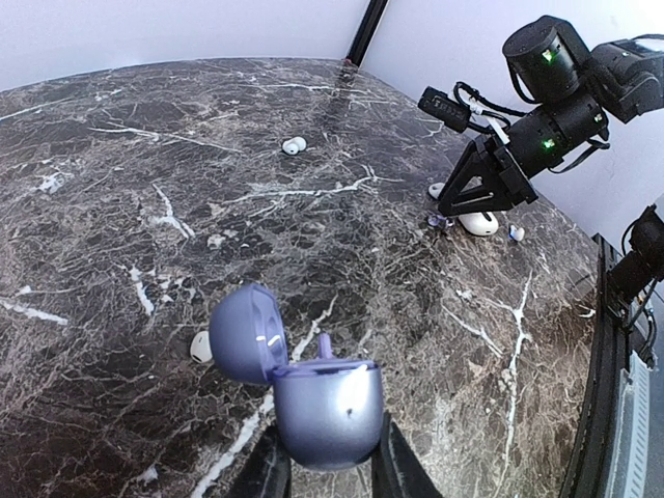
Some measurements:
range to the spot at pixel (551, 420) (mm) ... 235
estimated depth of the spot at pixel (112, 461) (mm) ... 133
distance from the spot at pixel (491, 281) to the spot at pixel (537, 92) (mm) ... 193
